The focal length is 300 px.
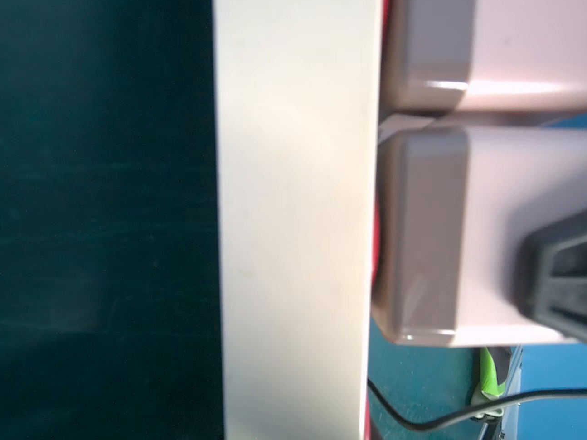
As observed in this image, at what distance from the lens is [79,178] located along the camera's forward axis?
0.072m

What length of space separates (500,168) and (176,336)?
9.0cm

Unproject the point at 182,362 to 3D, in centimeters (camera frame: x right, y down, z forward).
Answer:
(-3.4, 4.1, 9.2)

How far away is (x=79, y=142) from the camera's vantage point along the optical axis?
0.072 m

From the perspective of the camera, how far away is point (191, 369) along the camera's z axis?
94 mm

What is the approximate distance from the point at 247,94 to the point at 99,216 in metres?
0.050

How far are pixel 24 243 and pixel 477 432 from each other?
48.8 centimetres

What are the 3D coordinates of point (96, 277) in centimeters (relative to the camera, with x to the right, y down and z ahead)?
(-4.9, 1.4, 7.5)

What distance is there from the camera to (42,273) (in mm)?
68

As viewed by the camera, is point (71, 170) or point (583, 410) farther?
point (583, 410)

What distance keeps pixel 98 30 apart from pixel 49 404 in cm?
8.3

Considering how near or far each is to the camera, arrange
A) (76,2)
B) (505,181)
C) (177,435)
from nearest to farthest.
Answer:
1. (505,181)
2. (76,2)
3. (177,435)

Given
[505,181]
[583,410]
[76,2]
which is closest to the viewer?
[505,181]

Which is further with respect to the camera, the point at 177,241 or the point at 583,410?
the point at 583,410

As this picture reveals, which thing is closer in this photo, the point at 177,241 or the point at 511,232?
the point at 511,232

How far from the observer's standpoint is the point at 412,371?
21.2 centimetres

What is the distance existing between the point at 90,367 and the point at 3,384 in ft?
0.053

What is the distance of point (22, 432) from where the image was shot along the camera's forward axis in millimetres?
66

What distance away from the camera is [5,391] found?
0.064m

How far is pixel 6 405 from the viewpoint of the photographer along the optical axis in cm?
6.4

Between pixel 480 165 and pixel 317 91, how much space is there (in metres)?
0.029

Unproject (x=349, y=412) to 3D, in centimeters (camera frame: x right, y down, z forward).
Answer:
(1.1, 3.6, 5.8)

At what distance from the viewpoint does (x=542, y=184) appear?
50mm
